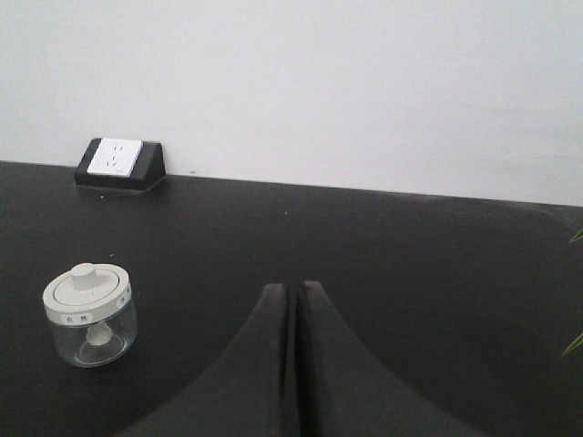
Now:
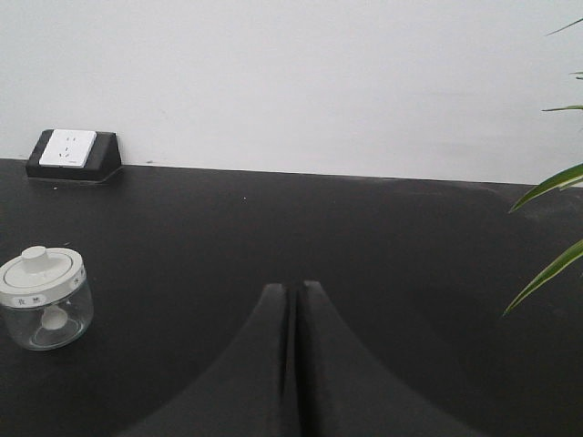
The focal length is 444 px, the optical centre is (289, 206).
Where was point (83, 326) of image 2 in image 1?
[127, 343]
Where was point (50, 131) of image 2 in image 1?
[98, 140]
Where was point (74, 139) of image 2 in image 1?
[121, 148]
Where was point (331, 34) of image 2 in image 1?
[380, 47]
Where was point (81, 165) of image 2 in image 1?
[127, 174]
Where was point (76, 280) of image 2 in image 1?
[123, 299]
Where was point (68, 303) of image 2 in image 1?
[113, 319]
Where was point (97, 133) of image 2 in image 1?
[144, 142]
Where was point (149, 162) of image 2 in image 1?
[192, 172]
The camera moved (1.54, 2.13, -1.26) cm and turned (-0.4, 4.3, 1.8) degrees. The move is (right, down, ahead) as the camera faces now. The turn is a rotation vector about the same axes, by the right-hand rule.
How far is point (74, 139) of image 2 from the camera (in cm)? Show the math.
Same point in image 1: (121, 148)
Lens distortion: small
With the camera's turn undone = (121, 148) rotated by (0.4, -4.3, -1.8) degrees = (80, 149)
Shift in y = 149 - 139 = 10 px
Pixels from centre = 149 - 206 = -57 px
Depth = (focal length · move down - pixels from centre · move ahead) / shift = (444 · 2.13 - (-57) · (-1.26)) / 10 = (945.72 - 71.82) / 10 = 873.9 / 10 = 87.4 cm
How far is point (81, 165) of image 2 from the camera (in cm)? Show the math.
Same point in image 1: (127, 174)
Lens distortion: small
With the camera's turn undone = (127, 174) rotated by (0.4, -4.3, -1.8) degrees = (87, 176)
Shift in y = 176 - 165 = 11 px
Pixels from centre = 176 - 206 = -30 px
Depth = (focal length · move down - pixels from centre · move ahead) / shift = (444 · 2.13 - (-30) · (-1.26)) / 11 = (945.72 - 37.8) / 11 = 907.92 / 11 = 82.5 cm
